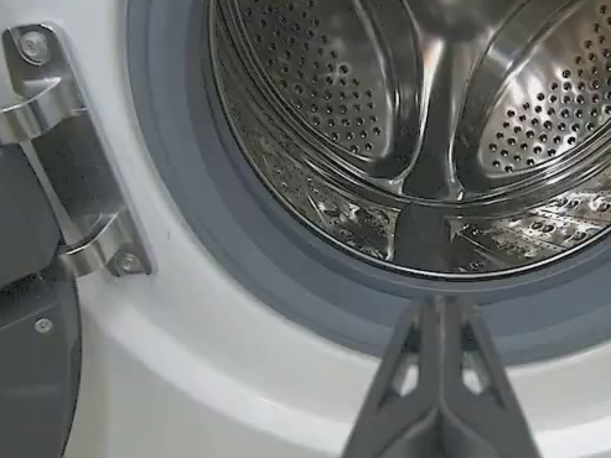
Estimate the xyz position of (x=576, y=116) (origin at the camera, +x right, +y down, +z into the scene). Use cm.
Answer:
(27.6, -11.9, 59.8)

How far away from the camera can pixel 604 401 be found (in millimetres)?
386

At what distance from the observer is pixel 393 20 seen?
24.98 inches

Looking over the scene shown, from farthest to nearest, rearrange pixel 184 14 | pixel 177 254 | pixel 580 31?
pixel 580 31, pixel 177 254, pixel 184 14

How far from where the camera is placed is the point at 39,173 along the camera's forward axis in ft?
1.184

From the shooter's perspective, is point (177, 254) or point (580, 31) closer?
point (177, 254)

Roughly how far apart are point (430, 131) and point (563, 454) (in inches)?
15.10

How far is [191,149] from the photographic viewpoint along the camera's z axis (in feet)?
1.138

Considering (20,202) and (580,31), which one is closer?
(20,202)

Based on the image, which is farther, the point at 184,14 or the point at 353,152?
the point at 353,152

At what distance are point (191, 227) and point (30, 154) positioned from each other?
0.085 metres

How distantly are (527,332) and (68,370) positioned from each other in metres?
0.263

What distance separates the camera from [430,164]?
675 millimetres

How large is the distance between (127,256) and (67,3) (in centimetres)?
13.8

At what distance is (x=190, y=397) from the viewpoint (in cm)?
42.0

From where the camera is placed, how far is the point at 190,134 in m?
0.343

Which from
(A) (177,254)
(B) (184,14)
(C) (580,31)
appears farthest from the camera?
(C) (580,31)

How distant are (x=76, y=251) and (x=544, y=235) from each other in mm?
377

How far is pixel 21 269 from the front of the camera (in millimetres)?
326

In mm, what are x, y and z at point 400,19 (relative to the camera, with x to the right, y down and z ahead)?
(96, -214, 635)

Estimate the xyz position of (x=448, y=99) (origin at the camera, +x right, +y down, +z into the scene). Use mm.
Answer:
(151, -140, 654)

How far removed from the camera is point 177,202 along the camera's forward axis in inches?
14.42

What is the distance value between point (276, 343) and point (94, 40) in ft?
0.661
